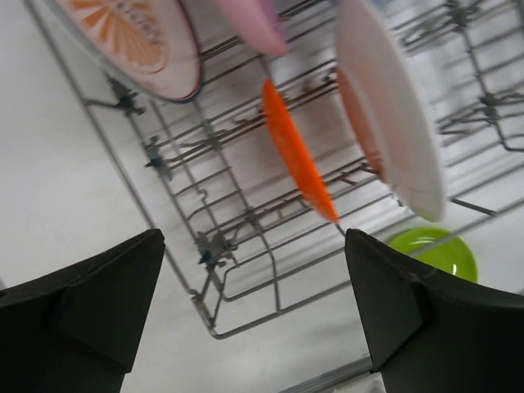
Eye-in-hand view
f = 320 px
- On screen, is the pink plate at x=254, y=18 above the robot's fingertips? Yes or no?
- Yes.
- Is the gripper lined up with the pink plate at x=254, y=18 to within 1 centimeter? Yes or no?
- No.
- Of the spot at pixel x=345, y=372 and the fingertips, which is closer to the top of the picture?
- The fingertips.
